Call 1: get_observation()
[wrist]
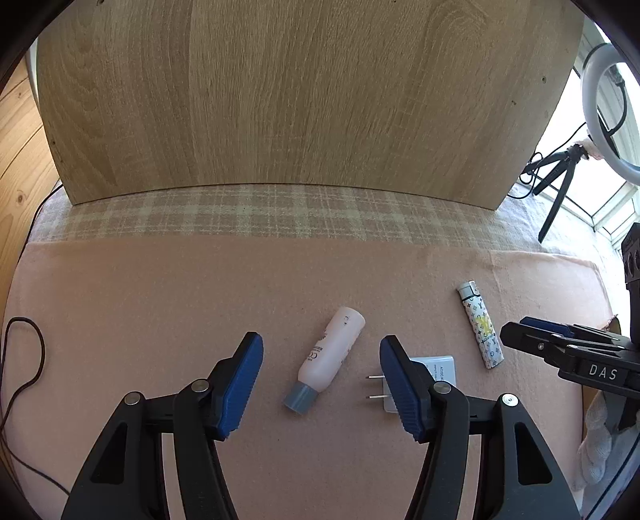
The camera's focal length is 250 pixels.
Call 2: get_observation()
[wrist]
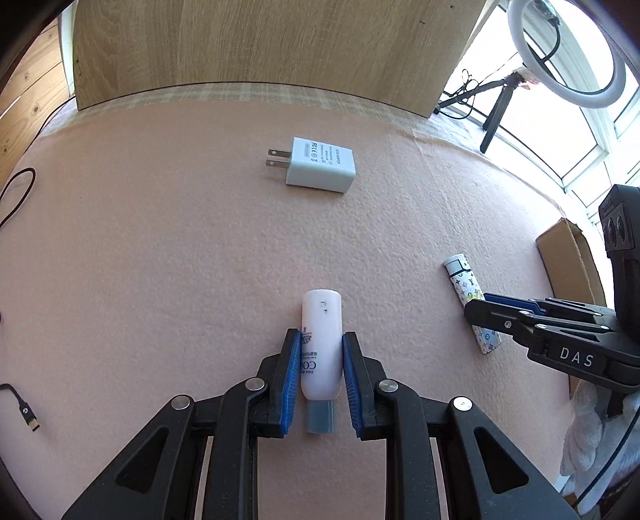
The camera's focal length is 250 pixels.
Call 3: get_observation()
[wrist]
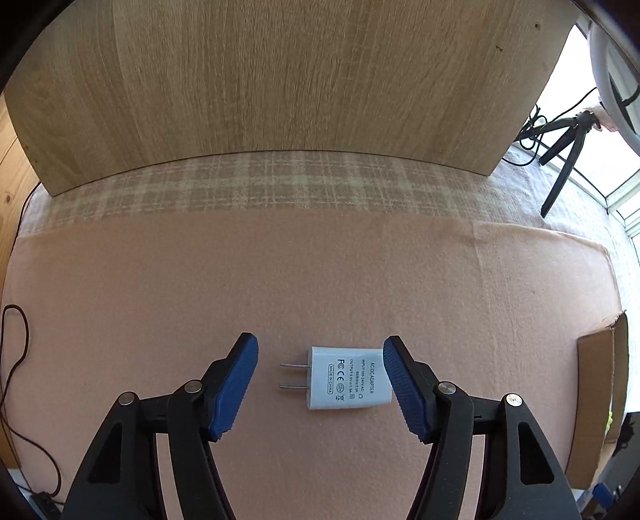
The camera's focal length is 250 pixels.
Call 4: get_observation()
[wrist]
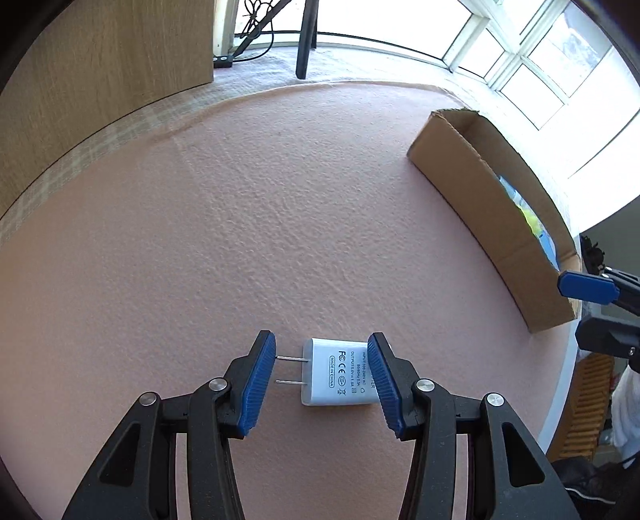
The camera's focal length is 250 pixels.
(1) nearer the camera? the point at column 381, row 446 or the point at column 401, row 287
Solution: the point at column 381, row 446
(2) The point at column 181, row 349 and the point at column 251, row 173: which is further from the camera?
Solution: the point at column 251, row 173
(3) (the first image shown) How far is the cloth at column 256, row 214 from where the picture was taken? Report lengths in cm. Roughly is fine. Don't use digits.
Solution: twenty centimetres
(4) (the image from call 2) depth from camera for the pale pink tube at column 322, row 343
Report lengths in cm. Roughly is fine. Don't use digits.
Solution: eleven centimetres
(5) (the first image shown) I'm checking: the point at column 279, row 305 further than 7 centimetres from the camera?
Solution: yes
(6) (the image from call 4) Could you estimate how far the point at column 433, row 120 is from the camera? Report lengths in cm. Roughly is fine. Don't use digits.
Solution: eighteen centimetres
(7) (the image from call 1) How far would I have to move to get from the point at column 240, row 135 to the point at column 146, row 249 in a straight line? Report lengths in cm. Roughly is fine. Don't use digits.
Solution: twelve centimetres
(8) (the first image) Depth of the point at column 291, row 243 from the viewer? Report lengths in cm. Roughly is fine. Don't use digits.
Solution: nineteen centimetres
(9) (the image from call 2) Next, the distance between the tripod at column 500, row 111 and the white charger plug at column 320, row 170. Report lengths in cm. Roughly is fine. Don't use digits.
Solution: forty-one centimetres
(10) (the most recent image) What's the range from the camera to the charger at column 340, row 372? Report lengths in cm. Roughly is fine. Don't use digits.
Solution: twelve centimetres
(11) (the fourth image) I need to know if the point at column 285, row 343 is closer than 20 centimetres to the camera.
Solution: yes
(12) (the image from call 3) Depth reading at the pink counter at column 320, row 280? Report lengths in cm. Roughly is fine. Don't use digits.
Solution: sixteen centimetres
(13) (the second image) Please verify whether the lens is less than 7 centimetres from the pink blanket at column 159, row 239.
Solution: no
